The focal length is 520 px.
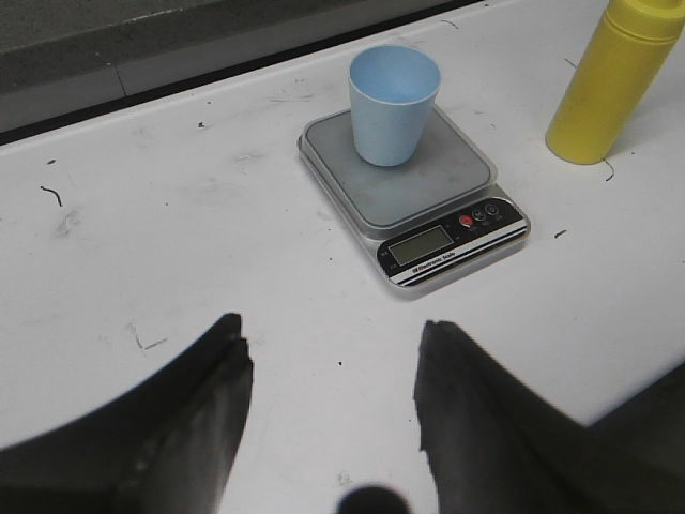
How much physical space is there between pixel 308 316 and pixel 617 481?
1.212ft

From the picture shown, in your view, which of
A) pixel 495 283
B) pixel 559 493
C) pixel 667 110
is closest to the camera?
pixel 559 493

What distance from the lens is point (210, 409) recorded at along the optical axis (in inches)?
3.55

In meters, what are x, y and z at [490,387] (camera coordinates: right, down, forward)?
(0.025, 0.026, 0.089)

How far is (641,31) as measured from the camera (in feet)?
1.38

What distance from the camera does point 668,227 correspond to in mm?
496

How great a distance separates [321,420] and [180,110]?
36.3 centimetres

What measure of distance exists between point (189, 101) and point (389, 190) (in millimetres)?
261

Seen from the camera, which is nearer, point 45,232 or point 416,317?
point 416,317

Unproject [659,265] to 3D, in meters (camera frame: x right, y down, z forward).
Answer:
(0.281, 0.028, 0.470)

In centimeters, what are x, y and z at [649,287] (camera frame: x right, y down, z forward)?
(26.3, 4.7, 45.5)

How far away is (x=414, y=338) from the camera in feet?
1.38

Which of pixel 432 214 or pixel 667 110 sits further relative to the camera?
pixel 667 110

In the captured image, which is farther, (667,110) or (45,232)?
(667,110)

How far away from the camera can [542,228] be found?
48.9 cm

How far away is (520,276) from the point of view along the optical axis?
457mm

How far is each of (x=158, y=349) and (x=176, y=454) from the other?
1.172 ft

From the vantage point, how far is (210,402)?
0.09 metres

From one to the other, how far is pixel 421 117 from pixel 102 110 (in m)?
0.36

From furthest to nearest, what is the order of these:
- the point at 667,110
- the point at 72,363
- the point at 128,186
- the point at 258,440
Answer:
1. the point at 667,110
2. the point at 128,186
3. the point at 72,363
4. the point at 258,440

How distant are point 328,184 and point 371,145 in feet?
0.19

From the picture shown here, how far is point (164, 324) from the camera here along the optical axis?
41.8cm

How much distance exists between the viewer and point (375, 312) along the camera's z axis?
43.1 centimetres
